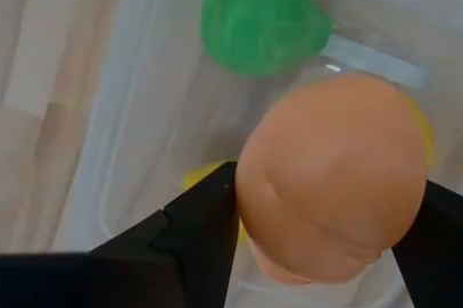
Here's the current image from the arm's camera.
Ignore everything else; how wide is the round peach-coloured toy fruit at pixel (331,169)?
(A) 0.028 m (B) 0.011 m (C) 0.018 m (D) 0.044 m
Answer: D
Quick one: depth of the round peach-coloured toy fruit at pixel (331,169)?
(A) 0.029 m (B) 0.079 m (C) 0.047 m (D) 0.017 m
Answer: B
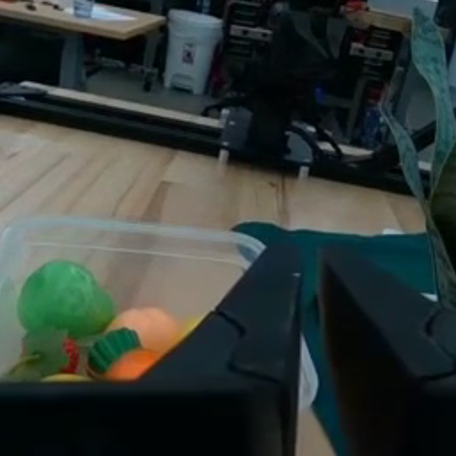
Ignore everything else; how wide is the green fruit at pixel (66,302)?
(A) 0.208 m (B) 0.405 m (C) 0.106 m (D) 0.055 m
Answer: D
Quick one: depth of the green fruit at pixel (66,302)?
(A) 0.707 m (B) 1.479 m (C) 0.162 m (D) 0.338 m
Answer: D
